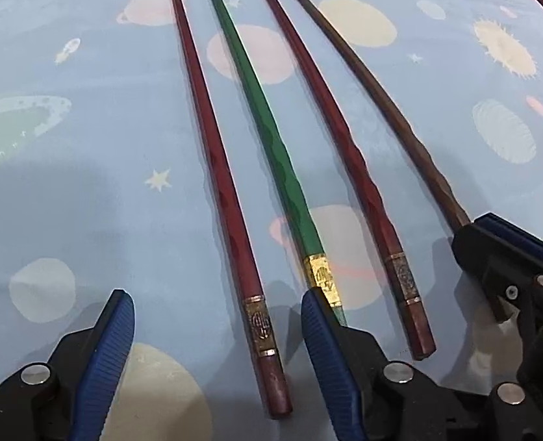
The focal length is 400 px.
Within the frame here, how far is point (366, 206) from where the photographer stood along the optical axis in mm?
158

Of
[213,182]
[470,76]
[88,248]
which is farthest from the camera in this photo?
[470,76]

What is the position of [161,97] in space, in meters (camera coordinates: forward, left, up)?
(0.166, 0.048, 0.054)

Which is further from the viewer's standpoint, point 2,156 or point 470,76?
point 470,76

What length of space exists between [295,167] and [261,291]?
2.18 inches

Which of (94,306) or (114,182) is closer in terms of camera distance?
(94,306)

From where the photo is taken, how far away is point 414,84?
0.204 m

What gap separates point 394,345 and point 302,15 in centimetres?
18.5

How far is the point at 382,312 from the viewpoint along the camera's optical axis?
139mm

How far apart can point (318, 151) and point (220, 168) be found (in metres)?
0.044

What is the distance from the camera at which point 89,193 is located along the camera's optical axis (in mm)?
138

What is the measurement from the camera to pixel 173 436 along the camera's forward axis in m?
0.107

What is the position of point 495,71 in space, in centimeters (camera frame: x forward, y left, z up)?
(23.4, -16.0, 9.9)

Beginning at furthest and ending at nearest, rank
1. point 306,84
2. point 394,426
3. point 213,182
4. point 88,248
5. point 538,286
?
point 306,84
point 213,182
point 88,248
point 538,286
point 394,426

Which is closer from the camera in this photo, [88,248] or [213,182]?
[88,248]

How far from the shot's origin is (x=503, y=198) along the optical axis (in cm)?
17.9

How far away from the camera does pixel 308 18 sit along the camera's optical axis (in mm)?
215

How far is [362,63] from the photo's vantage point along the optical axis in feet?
0.650

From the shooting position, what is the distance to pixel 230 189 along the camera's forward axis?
0.487ft

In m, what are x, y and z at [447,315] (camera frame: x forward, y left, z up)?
(0.144, -0.070, -0.038)

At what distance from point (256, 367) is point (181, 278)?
0.039m

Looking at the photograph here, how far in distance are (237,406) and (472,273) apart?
4.09 inches

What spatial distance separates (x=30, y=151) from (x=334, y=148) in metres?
0.129
